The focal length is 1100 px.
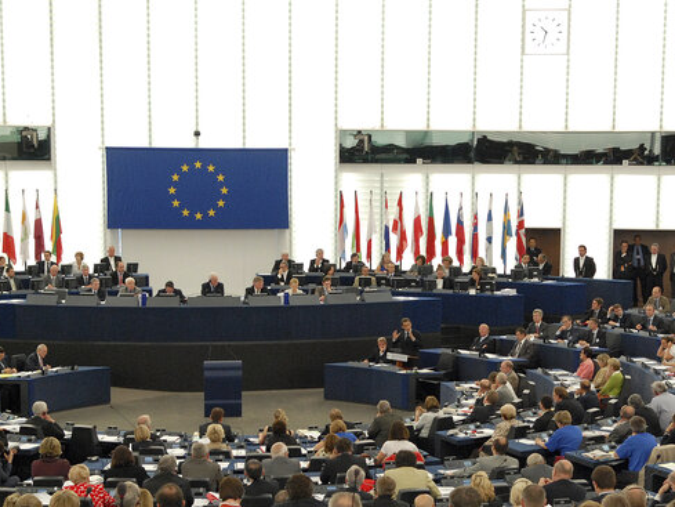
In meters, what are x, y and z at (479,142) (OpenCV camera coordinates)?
(4.11, -3.19, 31.59)

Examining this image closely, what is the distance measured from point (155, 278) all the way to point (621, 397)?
16.7m

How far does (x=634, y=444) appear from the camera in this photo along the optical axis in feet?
41.3

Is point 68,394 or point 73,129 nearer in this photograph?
point 68,394

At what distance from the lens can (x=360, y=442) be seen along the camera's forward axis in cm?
1390

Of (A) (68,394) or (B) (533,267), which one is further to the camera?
(B) (533,267)

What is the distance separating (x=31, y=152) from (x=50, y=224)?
2.04 m

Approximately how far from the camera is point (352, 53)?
103 ft

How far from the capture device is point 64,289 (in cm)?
2384

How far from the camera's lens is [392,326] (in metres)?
23.2

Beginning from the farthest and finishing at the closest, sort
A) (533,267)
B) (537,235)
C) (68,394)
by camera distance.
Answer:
(537,235)
(533,267)
(68,394)

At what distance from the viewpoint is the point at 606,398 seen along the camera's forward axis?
16.9 m

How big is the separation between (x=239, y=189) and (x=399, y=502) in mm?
20964

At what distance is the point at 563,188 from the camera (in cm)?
3145

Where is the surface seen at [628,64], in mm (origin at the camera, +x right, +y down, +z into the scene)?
(8304, -5398, 30963)

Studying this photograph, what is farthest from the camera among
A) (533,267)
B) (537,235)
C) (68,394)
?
(537,235)

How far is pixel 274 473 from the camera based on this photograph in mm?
12292

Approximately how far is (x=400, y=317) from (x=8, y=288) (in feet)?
29.8

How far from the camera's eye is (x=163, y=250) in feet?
99.5

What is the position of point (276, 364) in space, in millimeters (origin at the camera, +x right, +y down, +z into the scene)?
(-1225, 2234, 22336)

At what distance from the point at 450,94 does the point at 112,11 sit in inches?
383

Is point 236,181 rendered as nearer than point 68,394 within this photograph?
No

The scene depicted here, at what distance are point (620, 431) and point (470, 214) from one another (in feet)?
61.0
